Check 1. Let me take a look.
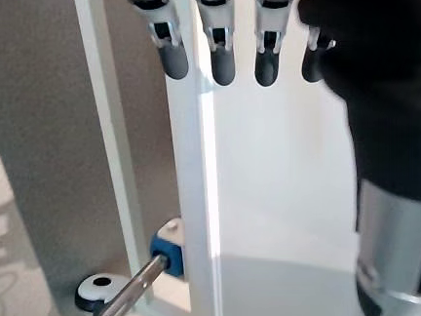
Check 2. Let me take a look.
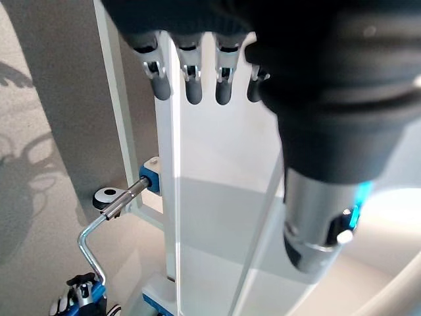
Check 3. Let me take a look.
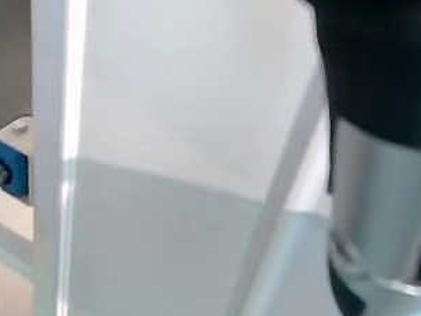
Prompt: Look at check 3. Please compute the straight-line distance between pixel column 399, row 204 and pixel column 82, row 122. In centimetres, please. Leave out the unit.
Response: 17.6

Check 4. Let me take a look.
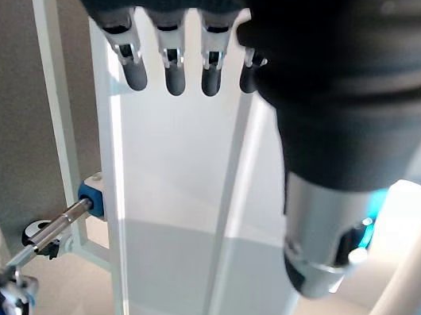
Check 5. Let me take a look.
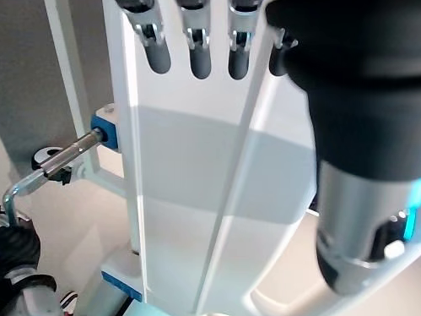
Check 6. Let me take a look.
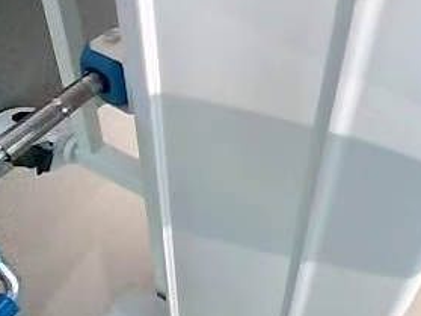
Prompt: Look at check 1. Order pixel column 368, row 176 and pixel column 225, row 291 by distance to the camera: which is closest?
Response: pixel column 368, row 176

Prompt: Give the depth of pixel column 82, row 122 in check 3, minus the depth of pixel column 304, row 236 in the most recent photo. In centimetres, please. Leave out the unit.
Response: -6.3

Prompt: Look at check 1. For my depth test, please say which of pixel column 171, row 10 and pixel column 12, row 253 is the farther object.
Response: pixel column 12, row 253

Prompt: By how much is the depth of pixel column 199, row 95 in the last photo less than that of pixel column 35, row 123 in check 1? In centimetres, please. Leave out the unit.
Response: 32.3

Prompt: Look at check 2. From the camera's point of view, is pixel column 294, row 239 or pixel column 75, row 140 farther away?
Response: pixel column 75, row 140

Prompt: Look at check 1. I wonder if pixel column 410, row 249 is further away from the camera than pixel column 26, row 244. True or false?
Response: False

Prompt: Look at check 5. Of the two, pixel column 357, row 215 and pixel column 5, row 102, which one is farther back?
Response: pixel column 5, row 102

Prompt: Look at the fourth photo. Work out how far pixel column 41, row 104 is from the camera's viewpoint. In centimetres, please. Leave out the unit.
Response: 60.9

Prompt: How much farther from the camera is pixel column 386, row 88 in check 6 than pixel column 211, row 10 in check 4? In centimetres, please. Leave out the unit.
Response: 11.0

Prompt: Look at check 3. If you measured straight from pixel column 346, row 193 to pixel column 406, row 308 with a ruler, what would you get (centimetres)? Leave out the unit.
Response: 2.5

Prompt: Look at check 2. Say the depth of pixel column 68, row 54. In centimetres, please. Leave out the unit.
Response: 51.6

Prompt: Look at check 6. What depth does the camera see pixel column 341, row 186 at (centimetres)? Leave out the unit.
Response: 23.8

